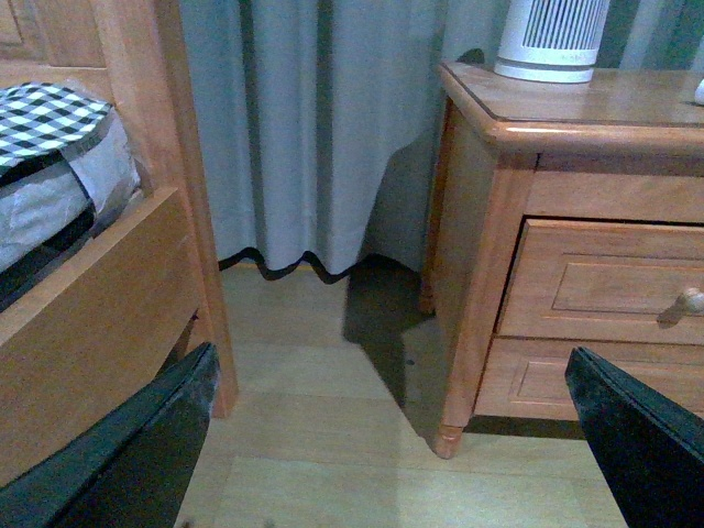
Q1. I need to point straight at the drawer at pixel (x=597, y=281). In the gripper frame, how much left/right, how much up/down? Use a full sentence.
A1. To center the drawer at pixel (x=597, y=281) on the tool axis, the gripper moves 245 mm to the right and 165 mm down.

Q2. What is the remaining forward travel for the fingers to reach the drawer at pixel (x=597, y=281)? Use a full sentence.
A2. Only counting the approach direction, the drawer at pixel (x=597, y=281) is forward of the fingertip plane by 305 mm.

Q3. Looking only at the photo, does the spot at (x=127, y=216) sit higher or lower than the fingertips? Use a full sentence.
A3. The spot at (x=127, y=216) is higher in the photo.

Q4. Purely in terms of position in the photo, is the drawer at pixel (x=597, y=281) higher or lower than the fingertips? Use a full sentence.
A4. In the photo, the drawer at pixel (x=597, y=281) appears higher than the fingertips.

